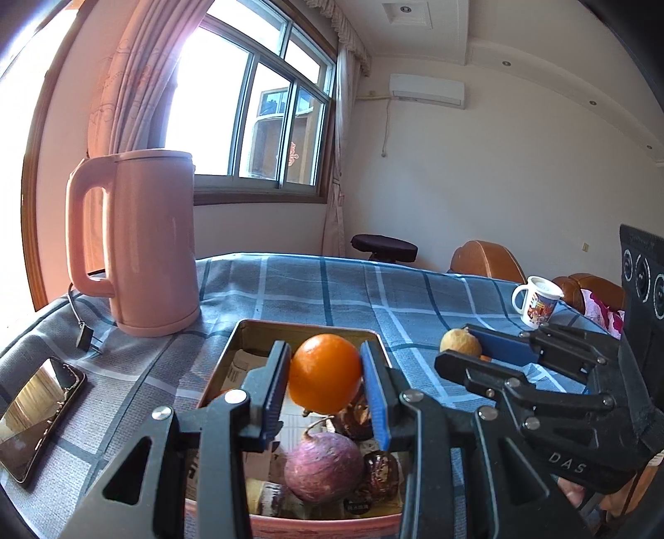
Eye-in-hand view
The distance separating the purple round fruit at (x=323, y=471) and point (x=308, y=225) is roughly 220.2 cm.
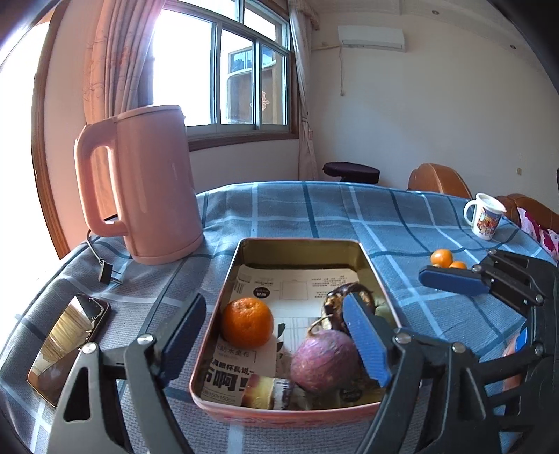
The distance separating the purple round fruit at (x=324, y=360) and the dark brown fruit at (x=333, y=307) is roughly 4.5 cm.
